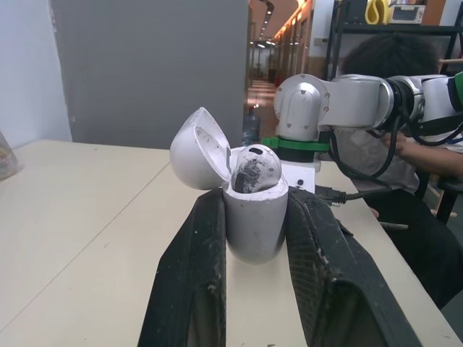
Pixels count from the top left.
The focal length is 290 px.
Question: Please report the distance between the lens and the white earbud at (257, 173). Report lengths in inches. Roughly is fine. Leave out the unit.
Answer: 3

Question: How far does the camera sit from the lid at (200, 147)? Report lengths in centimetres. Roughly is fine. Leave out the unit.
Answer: 9

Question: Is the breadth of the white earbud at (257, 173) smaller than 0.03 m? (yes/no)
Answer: yes

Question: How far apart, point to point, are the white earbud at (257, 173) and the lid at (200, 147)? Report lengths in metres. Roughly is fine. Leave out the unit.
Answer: 0.02

